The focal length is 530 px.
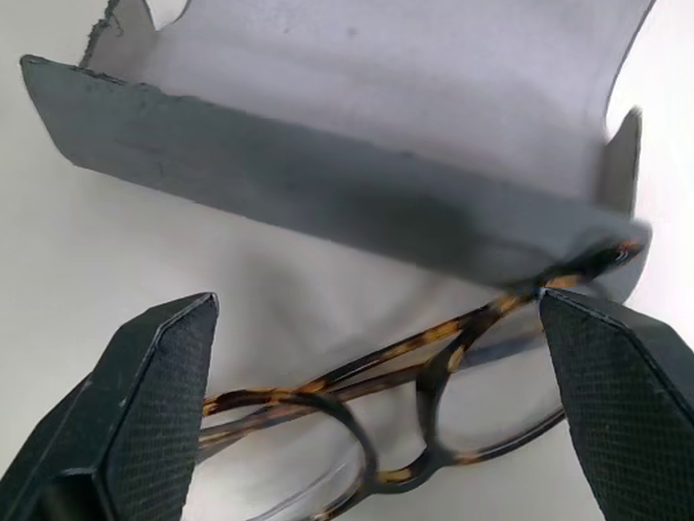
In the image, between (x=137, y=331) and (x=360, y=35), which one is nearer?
(x=137, y=331)

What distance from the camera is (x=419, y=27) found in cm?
17.9

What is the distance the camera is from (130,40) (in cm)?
16.5

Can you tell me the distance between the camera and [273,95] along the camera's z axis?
17.2 cm

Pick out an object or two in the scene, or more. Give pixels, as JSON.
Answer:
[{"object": "tortoiseshell glasses", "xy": [404, 445]}]

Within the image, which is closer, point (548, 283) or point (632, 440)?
point (632, 440)

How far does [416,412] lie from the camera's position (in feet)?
0.432

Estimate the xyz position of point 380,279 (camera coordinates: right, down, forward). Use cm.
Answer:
(1.0, 0.5, 14.6)

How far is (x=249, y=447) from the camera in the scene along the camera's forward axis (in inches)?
5.05

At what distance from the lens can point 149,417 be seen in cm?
6.7

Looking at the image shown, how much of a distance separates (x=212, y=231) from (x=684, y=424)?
0.119m

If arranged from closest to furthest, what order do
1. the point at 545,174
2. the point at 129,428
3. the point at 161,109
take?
the point at 129,428 → the point at 161,109 → the point at 545,174

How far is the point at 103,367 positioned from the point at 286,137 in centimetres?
7.1

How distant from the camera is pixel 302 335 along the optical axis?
13.9cm

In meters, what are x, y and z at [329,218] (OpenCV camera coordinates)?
(-0.005, -0.011, 0.142)

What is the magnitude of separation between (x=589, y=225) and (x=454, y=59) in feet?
0.283

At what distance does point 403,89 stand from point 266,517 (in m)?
0.132

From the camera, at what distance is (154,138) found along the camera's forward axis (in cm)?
13.5
